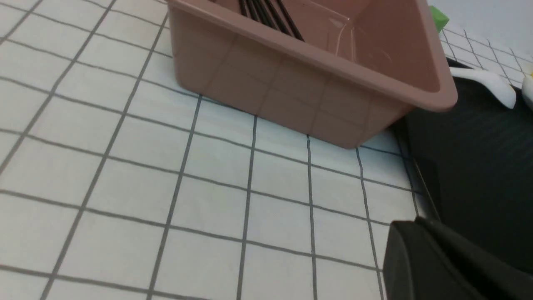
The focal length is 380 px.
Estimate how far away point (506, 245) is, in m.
0.315
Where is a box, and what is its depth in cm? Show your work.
Location: (299, 87)
Edges: (175, 74), (450, 74)
Size in the image = 450 - 175 = 275 px
Physical size ~ 21.1 cm
Distance from the camera = focal length * physical size / size in the image = 380 * 21.1 / 275 = 29.2 cm
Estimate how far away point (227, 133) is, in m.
0.296
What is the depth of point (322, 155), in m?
0.317
